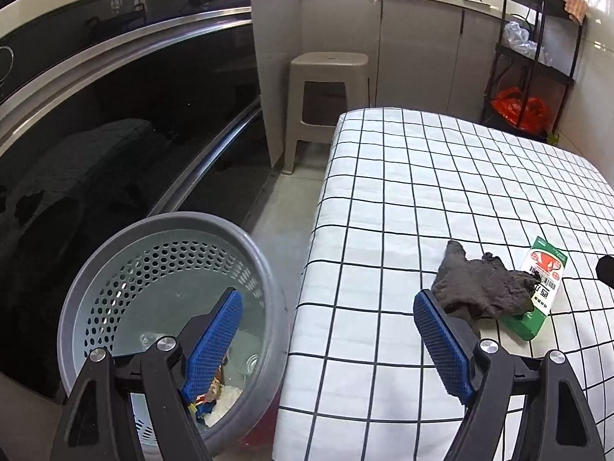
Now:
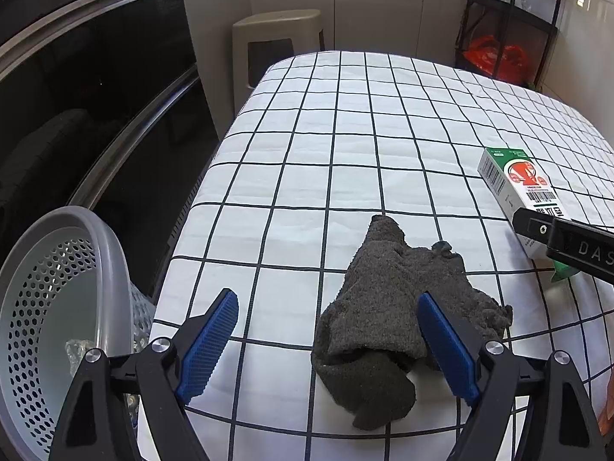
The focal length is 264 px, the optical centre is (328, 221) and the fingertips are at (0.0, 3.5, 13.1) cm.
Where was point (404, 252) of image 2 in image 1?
[467, 261]
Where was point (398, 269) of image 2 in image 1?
[466, 269]
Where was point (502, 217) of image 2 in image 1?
[520, 245]
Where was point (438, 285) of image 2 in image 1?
[488, 275]
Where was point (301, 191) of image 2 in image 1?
[399, 222]
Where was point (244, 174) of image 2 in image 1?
[357, 207]
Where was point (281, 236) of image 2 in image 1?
[392, 250]
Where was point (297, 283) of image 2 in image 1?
[407, 278]
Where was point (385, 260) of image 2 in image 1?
[459, 264]
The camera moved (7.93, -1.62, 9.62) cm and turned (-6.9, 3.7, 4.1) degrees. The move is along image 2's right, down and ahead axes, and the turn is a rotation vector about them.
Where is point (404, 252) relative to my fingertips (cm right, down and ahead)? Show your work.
In image 1: (467, 261)
Lens distortion: too large to triangulate
Depth by eye ≈ 14.5 cm
Right of the camera = (x - centre x) × depth / focal length = (404 - 328) × 14.5 / 264 = 4.2 cm
Down from the camera = (y - centre y) × depth / focal length = (252 - 221) × 14.5 / 264 = 1.7 cm
From the fingertips = (right, down, depth) - fingertips = (4.2, 1.7, 14.5) - (0.0, 3.5, 13.1) = (4.2, -1.8, 1.4) cm
Would the fingertips close on that exact spot? no
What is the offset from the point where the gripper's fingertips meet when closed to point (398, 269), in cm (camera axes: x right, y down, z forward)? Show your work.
In image 1: (466, 269)
Lens distortion: too large to triangulate
Depth by eye ≈ 12.4 cm
Right of the camera = (x - centre x) × depth / focal length = (398 - 328) × 12.4 / 264 = 3.3 cm
Down from the camera = (y - centre y) × depth / focal length = (269 - 221) × 12.4 / 264 = 2.3 cm
From the fingertips = (right, down, depth) - fingertips = (3.3, 2.3, 12.4) - (0.0, 3.5, 13.1) = (3.3, -1.2, -0.7) cm
Would the fingertips close on that exact spot? maybe
